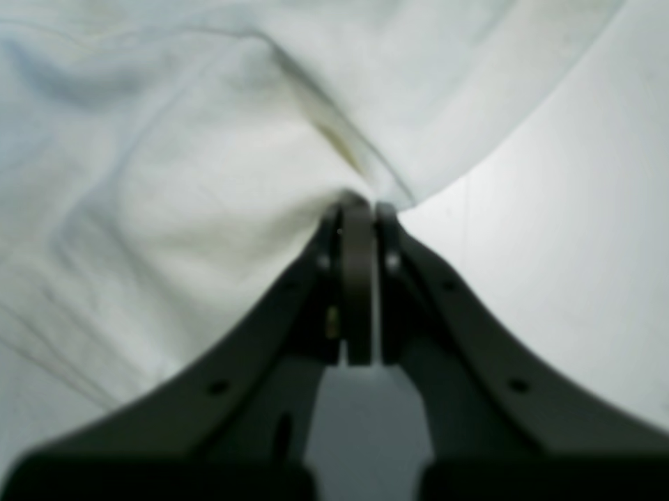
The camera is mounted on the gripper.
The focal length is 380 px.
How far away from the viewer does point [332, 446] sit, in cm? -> 13.2 cm
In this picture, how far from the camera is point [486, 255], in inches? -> 4.8 in
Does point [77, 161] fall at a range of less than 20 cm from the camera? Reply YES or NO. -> YES
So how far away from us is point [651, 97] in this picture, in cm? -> 11.1 cm
